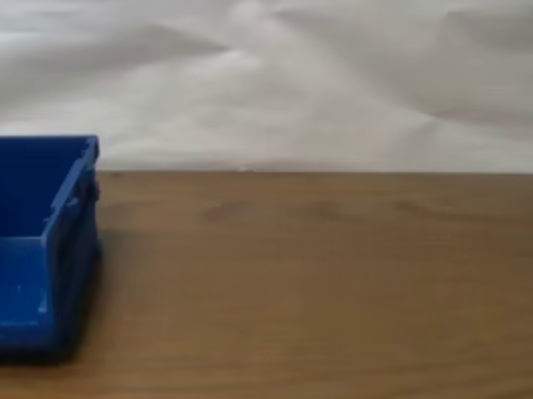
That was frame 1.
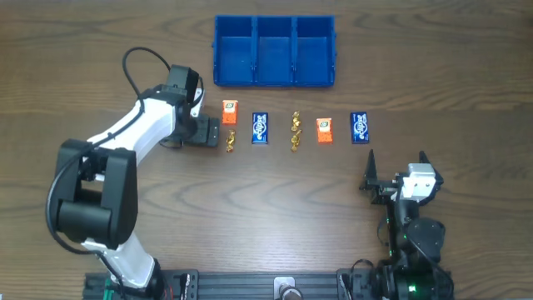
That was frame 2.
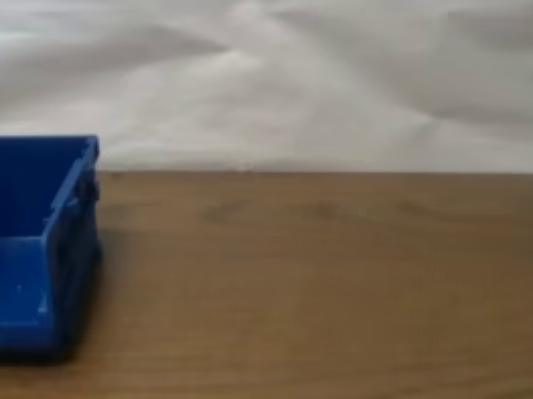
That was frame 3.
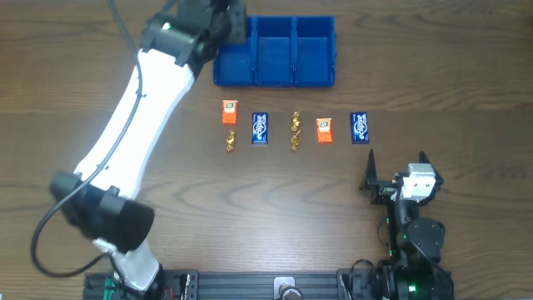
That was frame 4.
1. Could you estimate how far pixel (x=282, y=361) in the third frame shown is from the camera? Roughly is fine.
approximately 381 mm
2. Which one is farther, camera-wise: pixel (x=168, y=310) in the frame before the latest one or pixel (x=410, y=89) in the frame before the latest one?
pixel (x=410, y=89) in the frame before the latest one
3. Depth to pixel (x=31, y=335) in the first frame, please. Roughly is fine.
approximately 352 mm
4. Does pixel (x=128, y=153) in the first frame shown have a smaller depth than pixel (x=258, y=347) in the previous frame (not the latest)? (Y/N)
N
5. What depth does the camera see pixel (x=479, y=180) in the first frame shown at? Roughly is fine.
approximately 631 mm
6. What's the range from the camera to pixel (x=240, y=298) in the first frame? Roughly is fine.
approximately 439 mm
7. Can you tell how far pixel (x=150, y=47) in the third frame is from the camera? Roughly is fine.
approximately 574 mm
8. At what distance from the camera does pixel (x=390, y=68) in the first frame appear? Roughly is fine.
approximately 592 mm
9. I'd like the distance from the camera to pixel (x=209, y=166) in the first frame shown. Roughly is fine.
approximately 627 mm
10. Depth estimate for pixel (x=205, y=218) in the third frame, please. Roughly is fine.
approximately 546 mm
